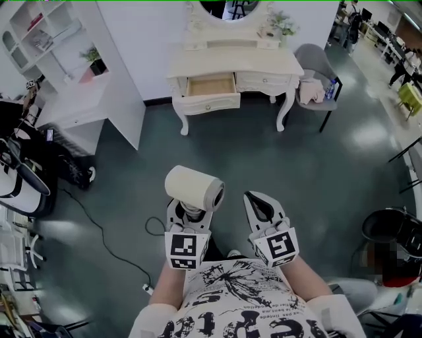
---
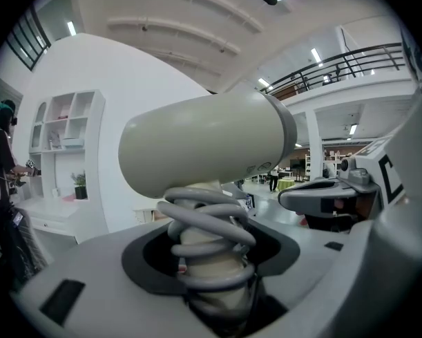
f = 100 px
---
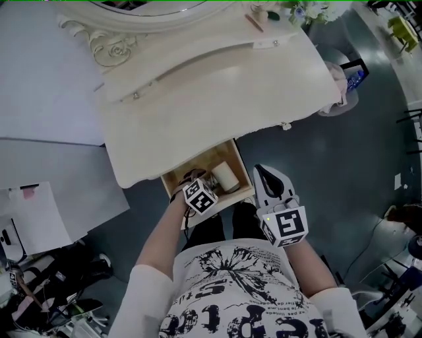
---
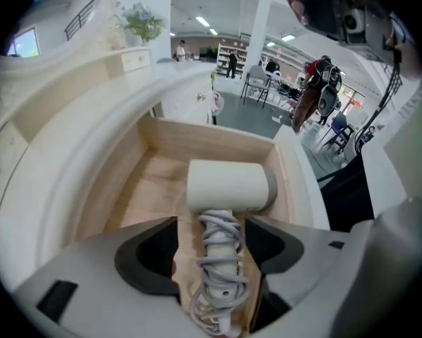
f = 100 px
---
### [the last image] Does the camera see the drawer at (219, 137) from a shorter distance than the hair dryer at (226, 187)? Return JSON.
{"answer": false}

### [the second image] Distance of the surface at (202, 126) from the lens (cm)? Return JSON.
{"answer_cm": 7.3}

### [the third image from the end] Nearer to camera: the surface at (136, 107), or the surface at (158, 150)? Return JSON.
{"answer": "surface at (158, 150)"}

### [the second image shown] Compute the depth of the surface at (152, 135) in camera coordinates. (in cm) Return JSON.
{"answer_cm": 7.1}

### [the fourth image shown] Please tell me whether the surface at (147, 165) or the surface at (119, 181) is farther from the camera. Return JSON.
{"answer": "surface at (147, 165)"}

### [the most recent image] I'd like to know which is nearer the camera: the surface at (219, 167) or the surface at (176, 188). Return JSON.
{"answer": "surface at (219, 167)"}

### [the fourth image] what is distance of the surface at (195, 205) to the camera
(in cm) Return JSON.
{"answer_cm": 11.9}

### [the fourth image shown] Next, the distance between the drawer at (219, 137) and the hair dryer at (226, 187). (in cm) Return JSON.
{"answer_cm": 7.7}

